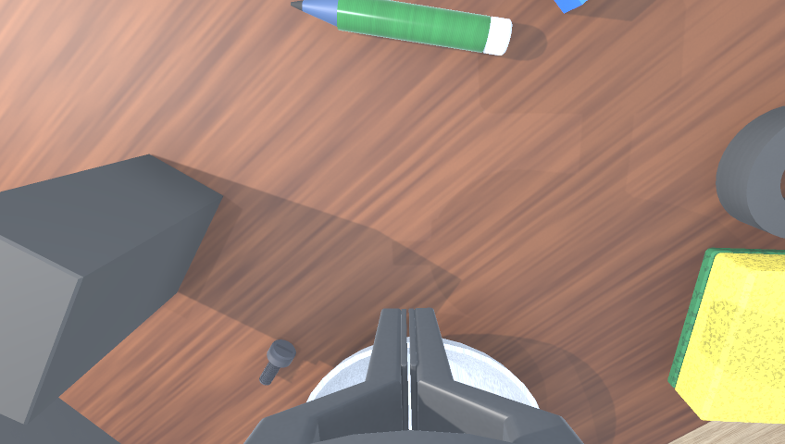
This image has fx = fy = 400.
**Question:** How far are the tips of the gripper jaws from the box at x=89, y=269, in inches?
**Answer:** 4.0 in

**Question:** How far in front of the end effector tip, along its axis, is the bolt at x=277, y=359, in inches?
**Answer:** 3.8 in

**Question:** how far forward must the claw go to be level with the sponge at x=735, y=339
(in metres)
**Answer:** 0.076 m

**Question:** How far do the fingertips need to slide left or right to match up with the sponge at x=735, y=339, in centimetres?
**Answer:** right by 15.9 cm

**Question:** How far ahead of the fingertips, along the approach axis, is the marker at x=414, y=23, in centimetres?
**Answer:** 9.3 cm

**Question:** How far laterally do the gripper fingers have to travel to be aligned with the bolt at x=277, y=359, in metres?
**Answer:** left by 0.072 m

